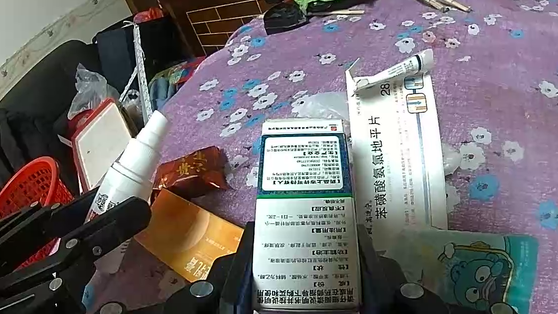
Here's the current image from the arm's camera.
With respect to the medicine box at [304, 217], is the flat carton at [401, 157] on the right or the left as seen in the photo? Right.
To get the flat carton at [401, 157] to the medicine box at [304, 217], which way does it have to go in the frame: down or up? Down.
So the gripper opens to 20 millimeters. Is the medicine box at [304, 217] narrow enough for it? No.
